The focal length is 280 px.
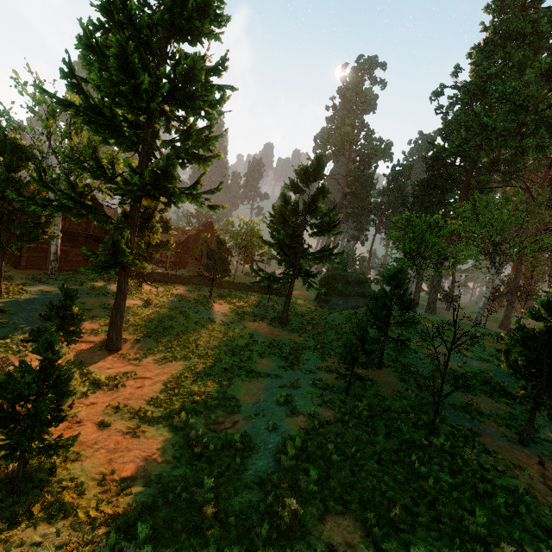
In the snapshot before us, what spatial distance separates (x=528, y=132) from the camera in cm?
2939

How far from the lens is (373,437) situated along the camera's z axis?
32.6ft

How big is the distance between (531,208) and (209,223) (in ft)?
132

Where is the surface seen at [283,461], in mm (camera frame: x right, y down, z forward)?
(218, 5493, 8195)

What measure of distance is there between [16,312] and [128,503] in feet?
44.2

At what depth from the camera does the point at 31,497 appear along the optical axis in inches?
241

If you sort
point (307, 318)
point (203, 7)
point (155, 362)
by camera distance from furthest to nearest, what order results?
point (307, 318) > point (155, 362) > point (203, 7)

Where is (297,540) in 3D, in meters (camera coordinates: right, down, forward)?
(0.47, 5.66, 5.91)

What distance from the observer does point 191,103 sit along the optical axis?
39.7 ft

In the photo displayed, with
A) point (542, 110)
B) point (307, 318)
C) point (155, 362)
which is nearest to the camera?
point (155, 362)

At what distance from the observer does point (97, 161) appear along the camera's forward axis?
44.2ft

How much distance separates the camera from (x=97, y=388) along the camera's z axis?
37.0ft

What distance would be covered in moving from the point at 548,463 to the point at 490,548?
6.28 m

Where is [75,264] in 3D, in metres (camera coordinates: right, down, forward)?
(-18.56, -1.08, 25.55)

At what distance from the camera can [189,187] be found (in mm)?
13328

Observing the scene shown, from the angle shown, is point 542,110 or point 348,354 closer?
point 348,354

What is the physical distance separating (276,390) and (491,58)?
45062mm

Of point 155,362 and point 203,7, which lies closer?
point 203,7

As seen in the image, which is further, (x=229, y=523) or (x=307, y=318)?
(x=307, y=318)

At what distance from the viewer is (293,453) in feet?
27.5

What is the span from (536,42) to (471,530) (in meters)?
46.1

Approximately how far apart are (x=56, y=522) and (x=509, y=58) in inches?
1938

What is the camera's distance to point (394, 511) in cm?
677
